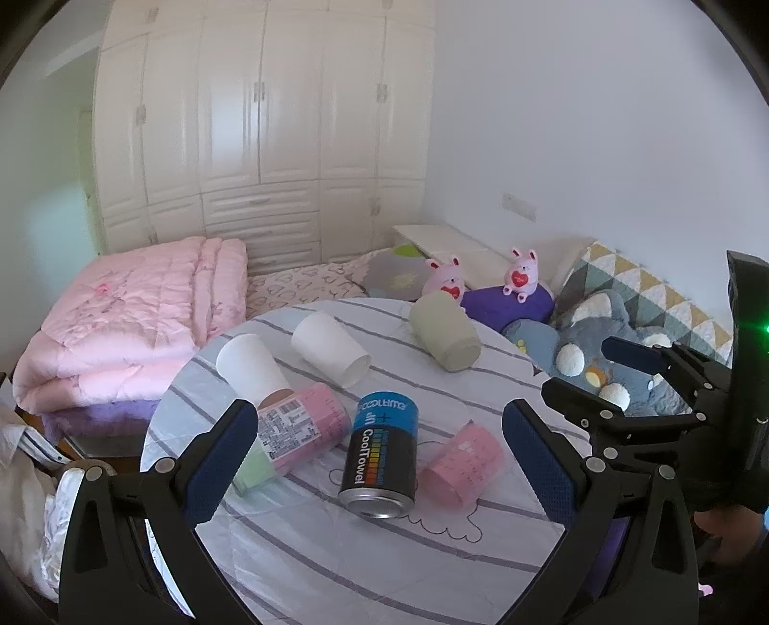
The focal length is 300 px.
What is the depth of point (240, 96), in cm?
127.9
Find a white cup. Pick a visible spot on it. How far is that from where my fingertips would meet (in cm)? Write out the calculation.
Where the fingertips would meet: pixel (377, 393), depth ~ 13.1 cm
White cup: pixel (321, 341), depth ~ 35.1 cm
Ahead = object depth - fingertip depth = 35.1 - 13.1 = 22.0 cm
Right of the fingertips ~ -6.7 cm
Down from the fingertips ~ -0.4 cm
Total distance = sqrt(ahead**2 + right**2 + down**2) = sqrt(22.0**2 + (-6.7)**2 + (-0.4)**2) = 23.0 cm
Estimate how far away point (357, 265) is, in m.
1.596
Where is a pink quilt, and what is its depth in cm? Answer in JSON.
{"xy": [137, 313], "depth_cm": 72.1}
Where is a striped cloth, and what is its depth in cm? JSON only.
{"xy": [303, 560], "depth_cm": 18.0}
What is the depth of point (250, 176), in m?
1.597
